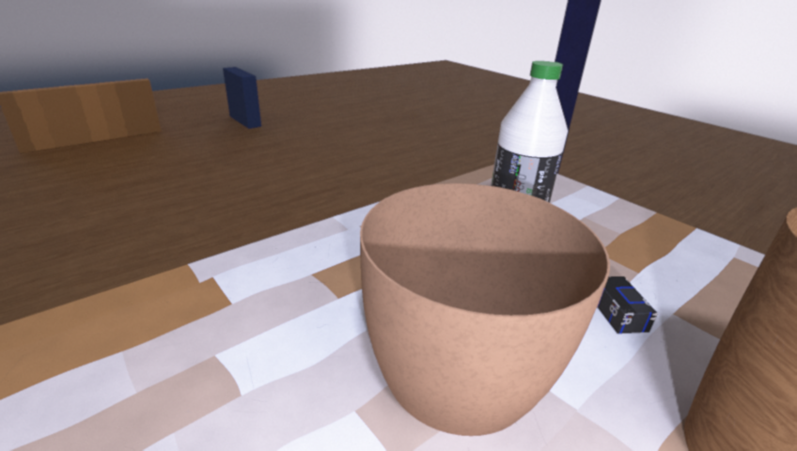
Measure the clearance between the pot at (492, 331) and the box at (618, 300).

roughly 3.6in

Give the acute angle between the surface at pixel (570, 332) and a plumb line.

roughly 2 degrees

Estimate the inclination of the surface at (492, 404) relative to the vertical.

roughly 10 degrees

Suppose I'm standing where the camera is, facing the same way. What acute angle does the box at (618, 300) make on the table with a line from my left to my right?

roughly 83 degrees

